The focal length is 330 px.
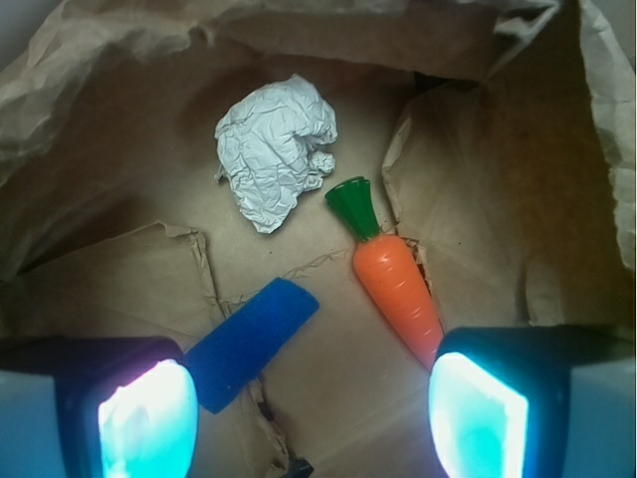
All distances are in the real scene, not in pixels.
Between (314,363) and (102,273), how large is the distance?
122mm

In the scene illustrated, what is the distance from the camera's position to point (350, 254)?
18.3 centimetres

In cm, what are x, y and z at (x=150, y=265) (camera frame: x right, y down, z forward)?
(-7.9, 1.1, 16.8)

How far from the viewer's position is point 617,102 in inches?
2.99

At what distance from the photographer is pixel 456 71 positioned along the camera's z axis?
0.12 metres

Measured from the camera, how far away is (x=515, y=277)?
0.19 meters

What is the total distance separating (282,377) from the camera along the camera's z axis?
177 millimetres

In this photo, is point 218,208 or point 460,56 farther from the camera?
point 218,208

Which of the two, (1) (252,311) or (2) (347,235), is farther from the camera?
(2) (347,235)

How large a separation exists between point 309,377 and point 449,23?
169 millimetres

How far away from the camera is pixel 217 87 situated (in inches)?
5.57

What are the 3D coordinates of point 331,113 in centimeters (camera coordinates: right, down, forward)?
(1.3, -5.7, 14.2)

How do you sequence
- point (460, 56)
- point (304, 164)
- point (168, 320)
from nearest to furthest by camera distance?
point (460, 56)
point (304, 164)
point (168, 320)

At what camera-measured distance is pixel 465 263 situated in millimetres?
186

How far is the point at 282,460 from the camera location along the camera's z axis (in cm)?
17.5

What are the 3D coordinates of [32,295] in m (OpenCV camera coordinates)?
(-0.141, 0.027, 0.161)

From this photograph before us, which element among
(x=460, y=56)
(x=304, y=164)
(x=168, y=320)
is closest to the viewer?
(x=460, y=56)

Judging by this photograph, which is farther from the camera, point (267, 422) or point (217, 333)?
point (267, 422)

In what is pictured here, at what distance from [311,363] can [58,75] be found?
163mm

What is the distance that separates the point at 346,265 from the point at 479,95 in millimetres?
111

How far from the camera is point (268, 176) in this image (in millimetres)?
143

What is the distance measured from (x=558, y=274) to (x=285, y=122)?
15.9 centimetres
